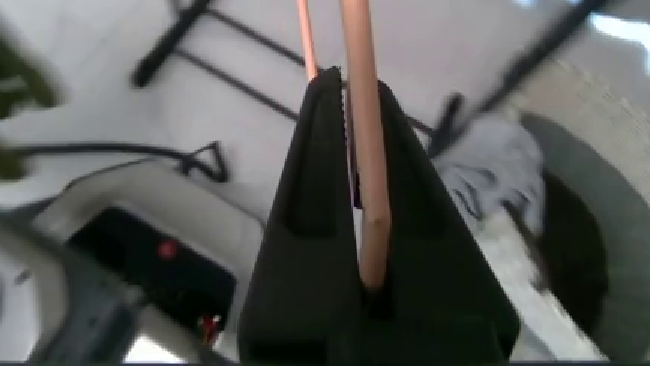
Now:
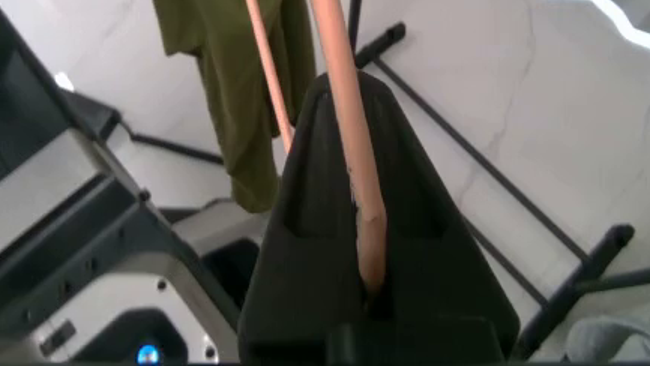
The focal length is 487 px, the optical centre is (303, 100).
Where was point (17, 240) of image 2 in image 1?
out of view
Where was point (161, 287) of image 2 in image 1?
out of view
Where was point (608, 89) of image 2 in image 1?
out of view
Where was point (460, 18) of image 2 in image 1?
out of view
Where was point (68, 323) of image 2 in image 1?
out of view
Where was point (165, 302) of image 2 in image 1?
out of view
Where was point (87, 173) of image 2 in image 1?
out of view
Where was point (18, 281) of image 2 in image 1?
out of view
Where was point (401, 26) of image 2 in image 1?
out of view
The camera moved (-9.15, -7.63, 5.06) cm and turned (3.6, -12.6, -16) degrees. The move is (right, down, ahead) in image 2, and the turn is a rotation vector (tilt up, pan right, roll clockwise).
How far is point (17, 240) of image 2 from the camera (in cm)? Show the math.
Same point in image 1: out of view, so can't triangulate
Depth ≈ 37.3 cm
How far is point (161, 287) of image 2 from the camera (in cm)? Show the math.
Same point in image 1: out of view, so can't triangulate
Depth ≈ 36.6 cm
